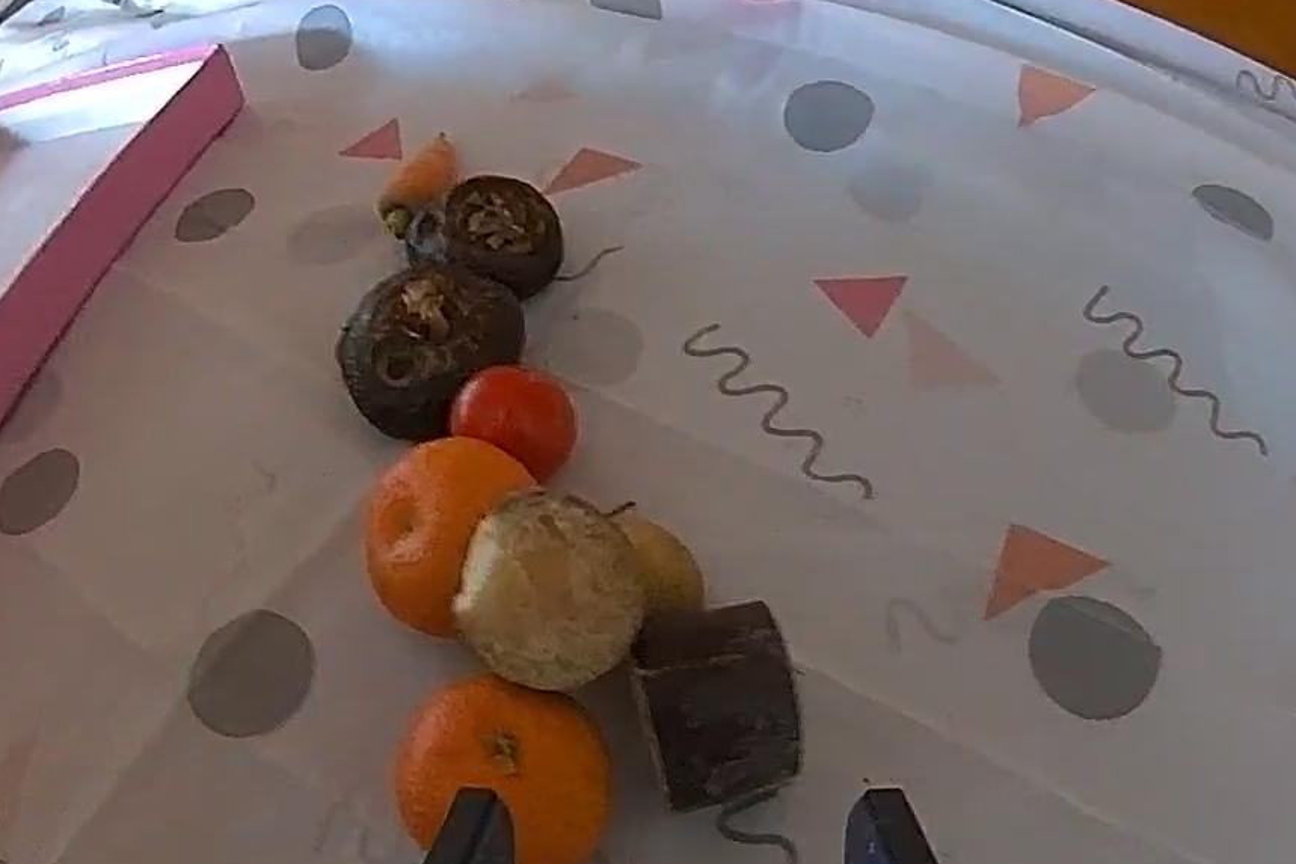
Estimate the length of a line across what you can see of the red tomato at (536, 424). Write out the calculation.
Real span ≈ 2.9 cm
Opposite edges: (465, 386), (575, 445)
Span in the image = sqrt((575 - 465)^2 + (445 - 386)^2) = 125 px
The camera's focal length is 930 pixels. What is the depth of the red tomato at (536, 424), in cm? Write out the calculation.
Depth = focal length * real span / span in the image = 930 * 2.9 / 125 = 21.6 cm
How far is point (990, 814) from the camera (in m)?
0.176
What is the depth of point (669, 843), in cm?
17.6
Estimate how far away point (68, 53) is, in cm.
40.2
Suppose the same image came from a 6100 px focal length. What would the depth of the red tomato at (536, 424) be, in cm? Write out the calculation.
Depth = focal length * real span / span in the image = 6100 * 2.9 / 125 = 141.5 cm
